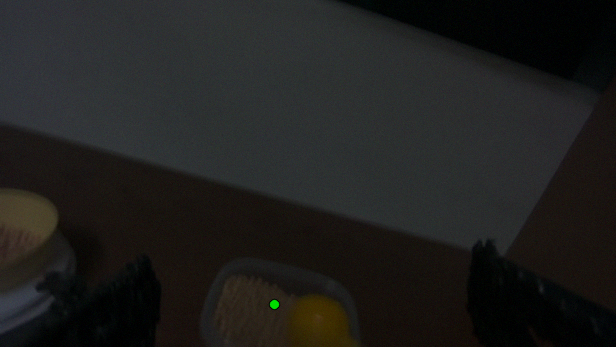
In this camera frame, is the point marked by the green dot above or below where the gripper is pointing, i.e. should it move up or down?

down

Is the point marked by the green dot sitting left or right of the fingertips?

left

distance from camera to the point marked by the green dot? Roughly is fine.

343 millimeters

